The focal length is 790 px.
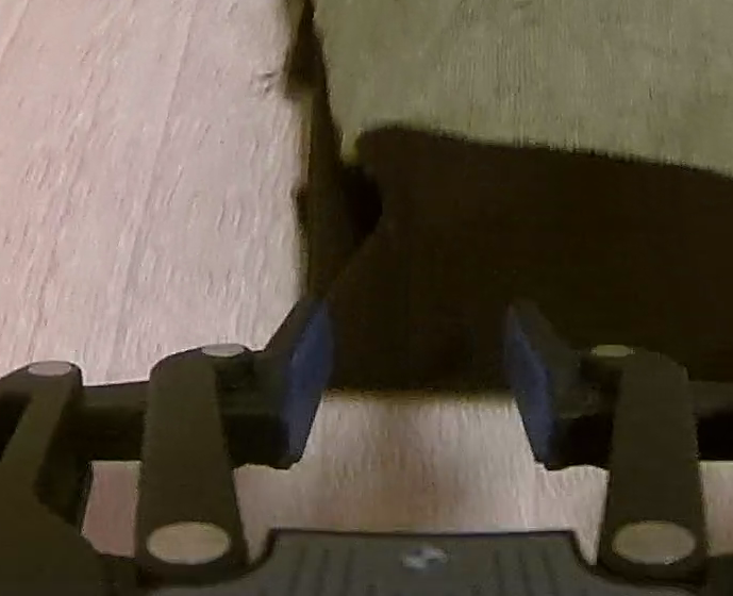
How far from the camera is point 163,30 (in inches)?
10.65

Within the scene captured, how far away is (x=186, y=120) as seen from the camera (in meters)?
0.27

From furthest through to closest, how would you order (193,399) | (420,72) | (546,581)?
(420,72) → (193,399) → (546,581)

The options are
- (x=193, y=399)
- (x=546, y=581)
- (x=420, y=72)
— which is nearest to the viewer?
(x=546, y=581)

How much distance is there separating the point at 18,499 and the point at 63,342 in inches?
7.63

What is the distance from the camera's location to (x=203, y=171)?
265 mm

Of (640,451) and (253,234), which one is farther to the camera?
(253,234)

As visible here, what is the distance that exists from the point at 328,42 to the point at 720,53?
13.3 cm

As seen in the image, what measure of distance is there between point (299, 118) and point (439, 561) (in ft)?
0.74

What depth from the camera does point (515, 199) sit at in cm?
23.3

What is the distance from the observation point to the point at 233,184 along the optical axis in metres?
0.27

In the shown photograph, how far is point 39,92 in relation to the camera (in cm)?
26.2

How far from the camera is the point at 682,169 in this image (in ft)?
0.78

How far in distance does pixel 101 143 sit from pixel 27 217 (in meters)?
0.04

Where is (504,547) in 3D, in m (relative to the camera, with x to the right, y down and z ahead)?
(0.011, 0.022, 0.065)

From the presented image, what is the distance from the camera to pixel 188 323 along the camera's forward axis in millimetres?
257

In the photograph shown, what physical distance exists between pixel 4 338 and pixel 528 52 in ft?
0.64

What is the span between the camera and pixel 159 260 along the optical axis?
0.26 m

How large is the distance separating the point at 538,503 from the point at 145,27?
216 millimetres

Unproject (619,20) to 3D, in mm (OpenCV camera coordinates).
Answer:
(82, -89, 238)

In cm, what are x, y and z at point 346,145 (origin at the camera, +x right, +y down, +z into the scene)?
(-0.6, -4.5, 23.1)

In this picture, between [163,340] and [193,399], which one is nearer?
[193,399]
